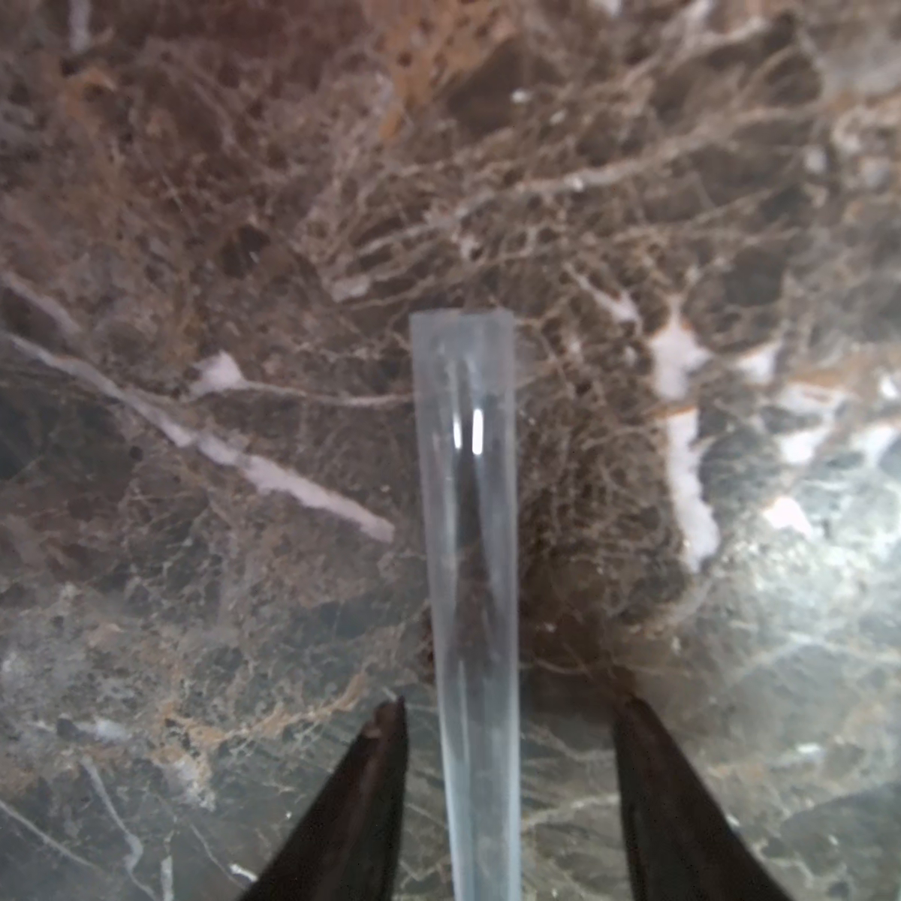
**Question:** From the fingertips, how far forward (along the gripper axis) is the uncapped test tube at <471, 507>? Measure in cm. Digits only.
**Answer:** 1.3

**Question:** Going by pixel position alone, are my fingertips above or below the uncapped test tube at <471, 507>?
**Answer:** below

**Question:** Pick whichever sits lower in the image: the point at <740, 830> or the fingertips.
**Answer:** the point at <740, 830>

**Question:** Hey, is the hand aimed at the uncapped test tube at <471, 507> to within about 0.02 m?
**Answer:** nope

